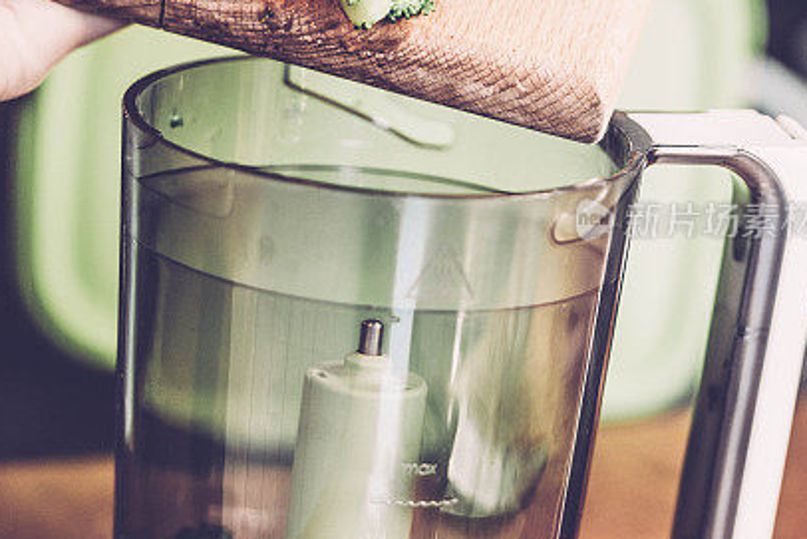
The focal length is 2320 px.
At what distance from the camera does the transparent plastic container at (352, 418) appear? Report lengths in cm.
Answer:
52.4 centimeters
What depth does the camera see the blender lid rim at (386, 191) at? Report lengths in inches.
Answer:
19.7 inches
